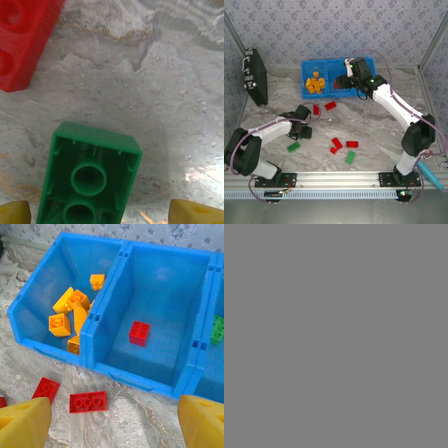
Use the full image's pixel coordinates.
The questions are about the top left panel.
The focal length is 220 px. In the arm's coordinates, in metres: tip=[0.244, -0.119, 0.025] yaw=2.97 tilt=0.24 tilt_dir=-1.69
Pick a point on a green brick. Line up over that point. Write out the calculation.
Green brick: pixel (90, 192)
Going straight down, the gripper lands at: (98, 212)
Offset right in the picture ≈ -0.003 m
Offset up in the picture ≈ 0.015 m
Picture right, in the arm's axes = (cos(yaw), sin(yaw)) = (cos(2.97), sin(2.97)) = (-0.985, 0.171)
Picture up, in the arm's axes = (-sin(yaw), cos(yaw)) = (-0.171, -0.985)
Move = offset right · picture right + offset up · picture up = -0.003 · (-0.985, 0.171) + 0.015 · (-0.171, -0.985) = (0.000, -0.015) m
New position = tip + move = (0.244, -0.119) + (0.000, -0.015) = (0.244, -0.134) m
Length of the move = √(0.000² + (-0.015)²) = 0.015 m
Lined up to begin with (within 0.02 m)? 0.015 < 0.02, so yes
